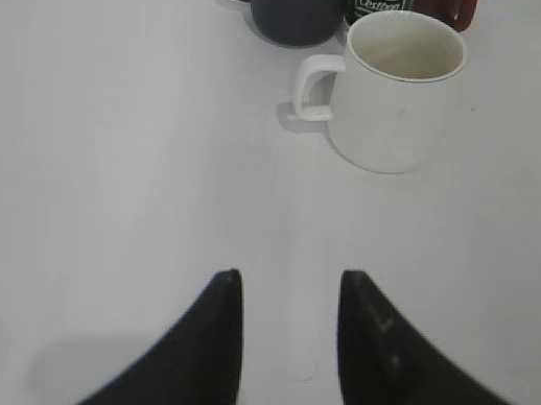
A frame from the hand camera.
What's the range from the camera to the surface at (234, 347)? -> roughly 10.6 centimetres
Give the depth of the surface at (49, 121) relative to the camera. -> roughly 40.2 centimetres
Which is at less depth: the surface at (111, 65) or the surface at (230, 261)? -> the surface at (230, 261)
In three-dimensional space, how far apart are the surface at (230, 261) and the surface at (378, 76)? -> roughly 15.1 centimetres
What's the depth of the surface at (127, 156) in this frame? -> roughly 38.2 centimetres
